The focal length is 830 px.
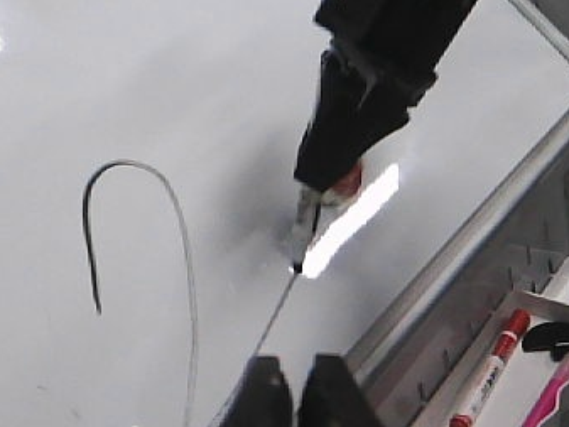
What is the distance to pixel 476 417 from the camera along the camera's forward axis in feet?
2.089

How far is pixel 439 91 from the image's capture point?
2.074 feet

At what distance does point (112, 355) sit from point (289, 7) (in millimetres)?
290

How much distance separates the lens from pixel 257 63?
552mm

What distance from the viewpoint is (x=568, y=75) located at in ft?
2.376

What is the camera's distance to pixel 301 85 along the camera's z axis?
1.844ft

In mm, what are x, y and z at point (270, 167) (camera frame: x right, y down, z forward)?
(-8, -29, 518)

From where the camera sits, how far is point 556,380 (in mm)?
649

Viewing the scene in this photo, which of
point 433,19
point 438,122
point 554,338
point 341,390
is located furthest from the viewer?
point 554,338

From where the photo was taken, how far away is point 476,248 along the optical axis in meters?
0.572

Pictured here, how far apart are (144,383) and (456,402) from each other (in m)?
0.311

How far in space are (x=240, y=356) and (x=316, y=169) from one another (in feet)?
0.375

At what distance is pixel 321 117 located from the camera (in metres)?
0.457

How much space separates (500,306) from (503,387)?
87mm

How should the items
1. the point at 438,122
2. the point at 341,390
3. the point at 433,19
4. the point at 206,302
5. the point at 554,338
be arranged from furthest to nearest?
1. the point at 554,338
2. the point at 438,122
3. the point at 206,302
4. the point at 433,19
5. the point at 341,390

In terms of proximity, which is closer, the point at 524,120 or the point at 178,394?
the point at 178,394

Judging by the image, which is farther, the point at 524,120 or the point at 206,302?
the point at 524,120

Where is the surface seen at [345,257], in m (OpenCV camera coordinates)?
(0.038, 0.027, 0.516)

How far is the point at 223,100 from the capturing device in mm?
524

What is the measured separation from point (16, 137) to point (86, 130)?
0.130 feet

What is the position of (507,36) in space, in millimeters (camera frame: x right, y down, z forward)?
(191, -152, 706)

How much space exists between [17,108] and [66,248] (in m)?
0.085

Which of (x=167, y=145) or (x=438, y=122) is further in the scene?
(x=438, y=122)
